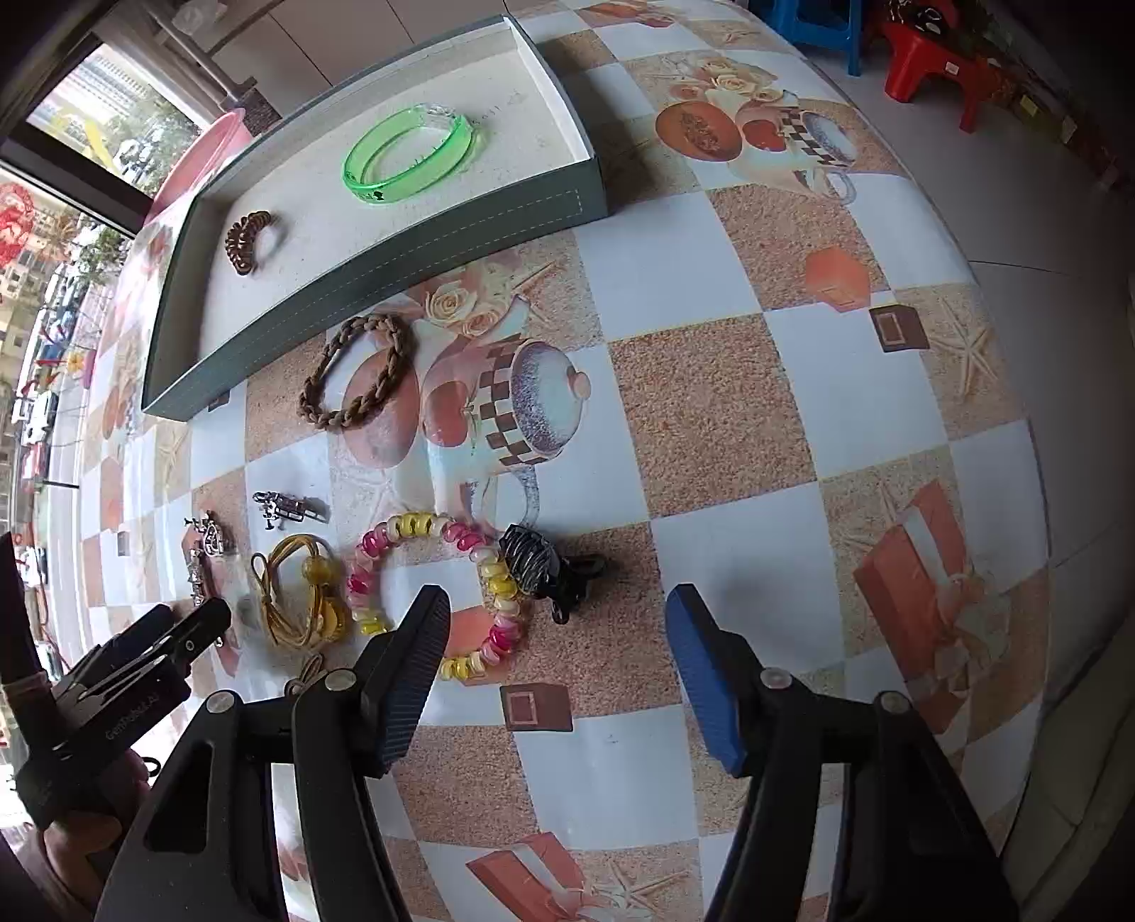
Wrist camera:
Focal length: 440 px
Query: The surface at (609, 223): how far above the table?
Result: Around 0 cm.
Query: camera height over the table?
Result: Around 15 cm.
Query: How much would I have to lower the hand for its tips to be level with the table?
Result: Around 2 cm.
